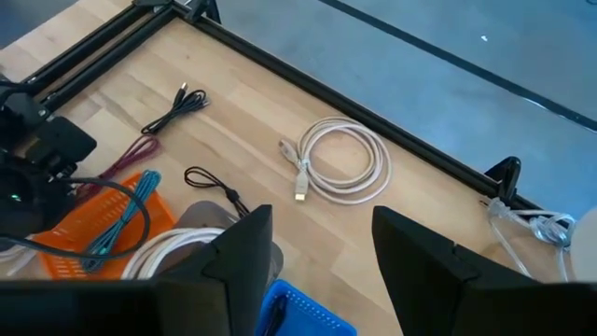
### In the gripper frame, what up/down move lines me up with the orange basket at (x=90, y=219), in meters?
0.159 down

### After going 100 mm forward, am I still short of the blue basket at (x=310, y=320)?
Yep

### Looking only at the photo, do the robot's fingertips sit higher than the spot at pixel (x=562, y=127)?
Nope

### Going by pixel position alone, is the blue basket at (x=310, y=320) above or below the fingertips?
Below

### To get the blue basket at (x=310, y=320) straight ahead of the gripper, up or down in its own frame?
down

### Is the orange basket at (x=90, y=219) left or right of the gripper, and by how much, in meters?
0.297 left

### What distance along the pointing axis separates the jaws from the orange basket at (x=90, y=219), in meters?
0.266

